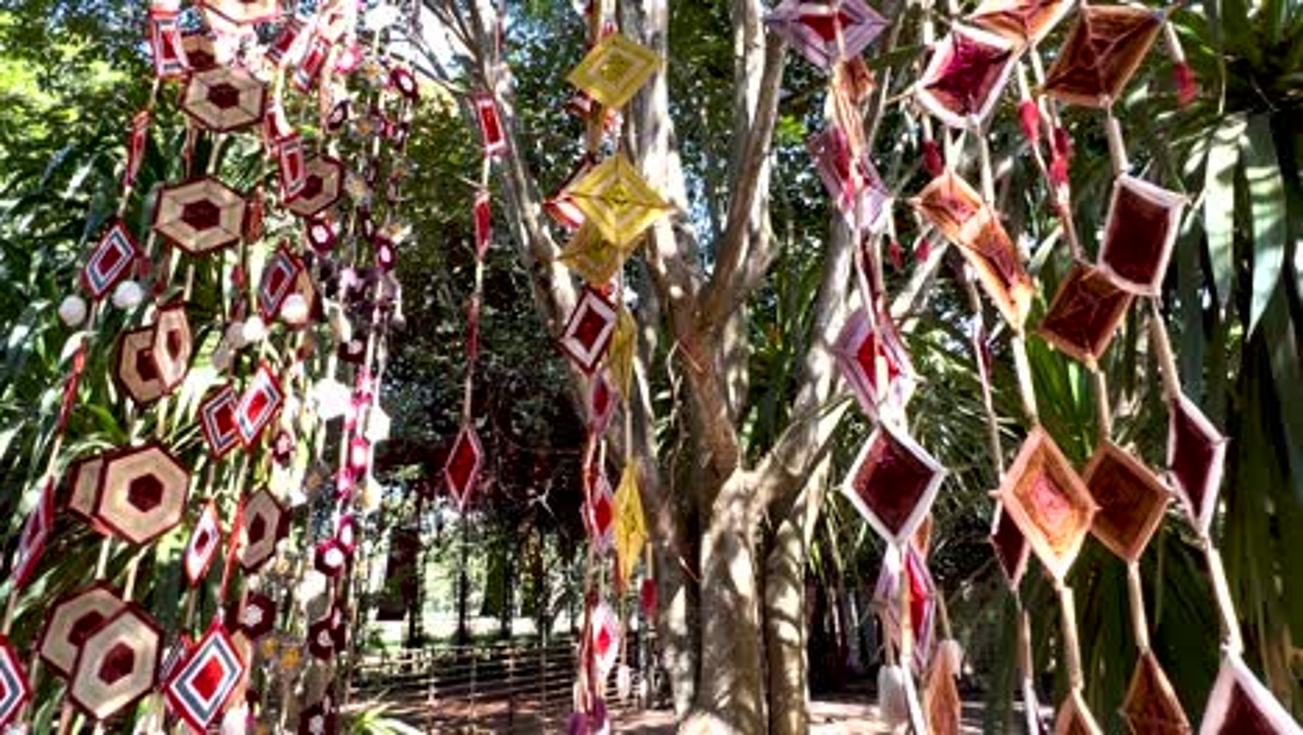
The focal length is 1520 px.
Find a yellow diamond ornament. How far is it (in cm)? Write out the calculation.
Pixel: (627, 522)
Endpoints: (627, 580), (630, 466)
Size in the image = √((630 - 627)² + (580 - 466)²) = 114 px
Physical size ≈ 17.9 cm
Depth = focal length × physical size / size in the image = 1520 × 17.9 / 114 = 238.7 cm
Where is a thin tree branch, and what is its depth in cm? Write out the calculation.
Pixel: (744, 199)
Endpoints: (714, 332), (780, 40)
Size in the image = √((780 - 714)² + (332 - 40)²) = 299 px
Physical size ≈ 82.7 cm
Depth = focal length × physical size / size in the image = 1520 × 82.7 / 299 = 420.4 cm
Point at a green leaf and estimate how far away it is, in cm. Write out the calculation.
Pixel: (1265, 212)
Endpoints: (1251, 332), (1262, 115)
Size in the image = √((1262 - 1251)² + (332 - 115)²) = 217 px
Physical size ≈ 54.3 cm
Depth = focal length × physical size / size in the image = 1520 × 54.3 / 217 = 380.4 cm
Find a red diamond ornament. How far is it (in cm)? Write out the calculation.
Pixel: (1048, 502)
Endpoints: (1031, 432), (1064, 574)
Size in the image = √((1064 - 1031)² + (574 - 432)²) = 146 px
Physical size ≈ 18.4 cm
Depth = focal length × physical size / size in the image = 1520 × 18.4 / 146 = 191.6 cm
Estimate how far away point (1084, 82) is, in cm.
209.4
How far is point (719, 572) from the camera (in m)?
4.256
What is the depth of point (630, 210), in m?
2.334
